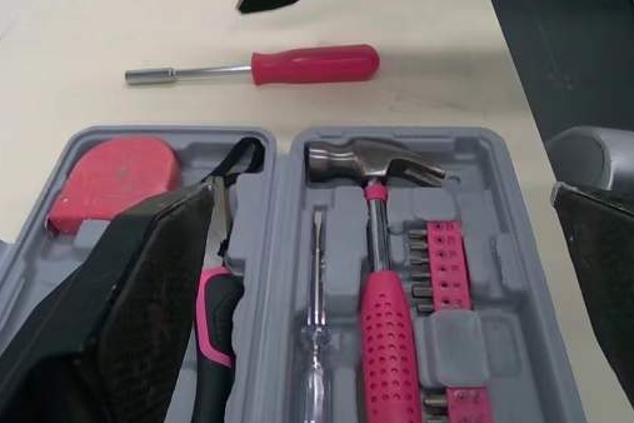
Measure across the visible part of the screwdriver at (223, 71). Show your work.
True size ≈ 17.3 cm
Endpoints: (125, 78), (378, 61)
Size in pixels = √((378 − 125)² + (78 − 61)²) = 254 px
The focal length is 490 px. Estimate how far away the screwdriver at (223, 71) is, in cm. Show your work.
Depth = focal length × true size ÷ size in pixels = 490 × 17.3 ÷ 254 = 33.4 cm
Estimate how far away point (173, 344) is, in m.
0.075
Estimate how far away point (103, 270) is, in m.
0.064
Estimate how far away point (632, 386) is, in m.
0.075
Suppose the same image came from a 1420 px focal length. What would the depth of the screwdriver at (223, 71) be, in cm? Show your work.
Depth = focal length × true size ÷ size in pixels = 1420 × 17.3 ÷ 254 = 96.7 cm
